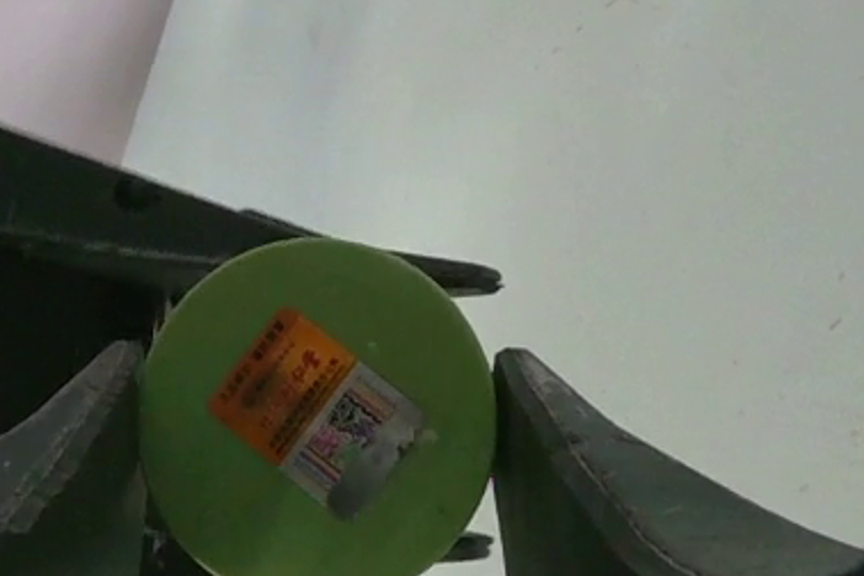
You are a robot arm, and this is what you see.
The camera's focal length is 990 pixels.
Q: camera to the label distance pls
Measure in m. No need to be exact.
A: 0.13 m
